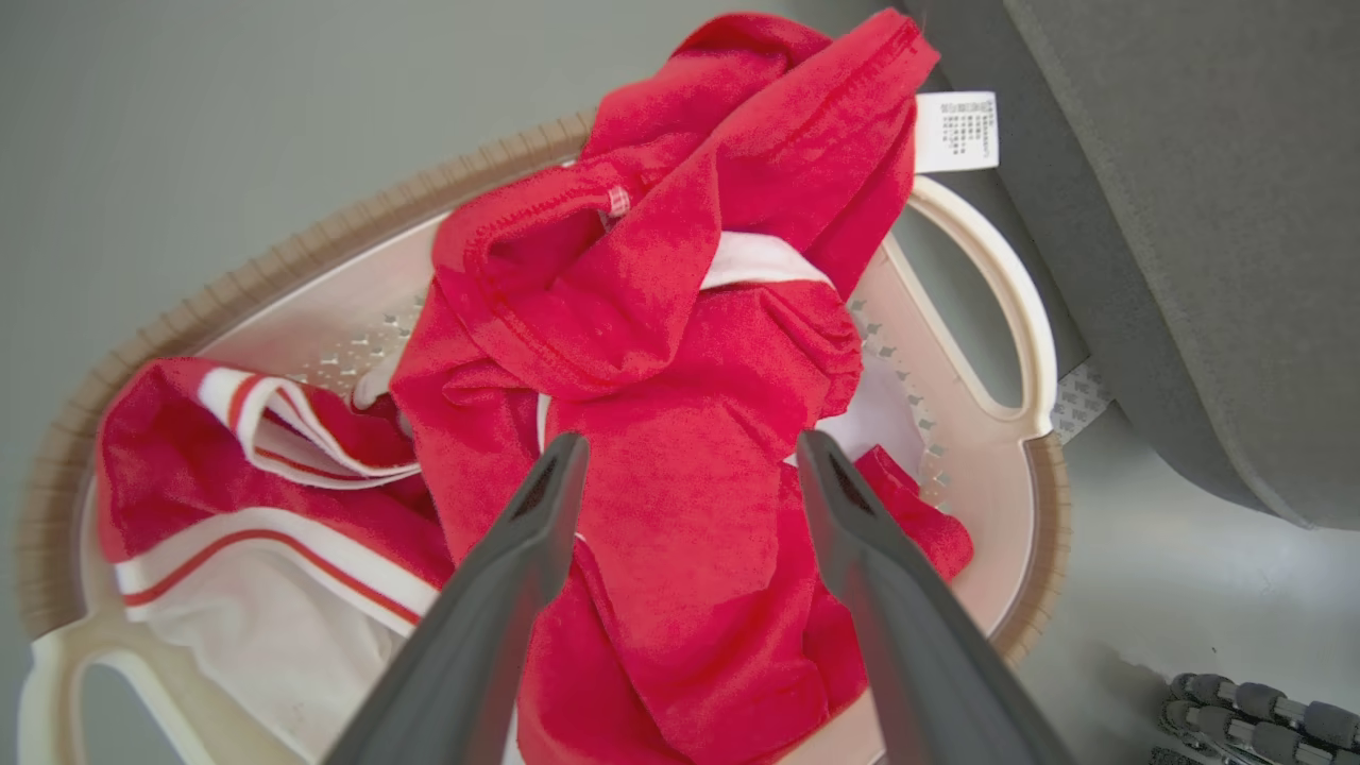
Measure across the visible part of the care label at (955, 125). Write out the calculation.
Real size ≈ 2.5 cm
Endpoints: (955, 93), (957, 170)
Size in the image = √((957 - 955)² + (170 - 93)²) = 77 px
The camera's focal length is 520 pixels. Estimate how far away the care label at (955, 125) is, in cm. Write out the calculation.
Depth = focal length · real size / size in the image = 520 · 2.5 / 77 = 16.9 cm
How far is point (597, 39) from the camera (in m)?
0.352
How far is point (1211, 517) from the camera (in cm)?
42.3
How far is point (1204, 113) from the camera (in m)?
0.215
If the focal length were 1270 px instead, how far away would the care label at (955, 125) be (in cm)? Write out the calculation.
Depth = focal length · real size / size in the image = 1270 · 2.5 / 77 = 41.2 cm
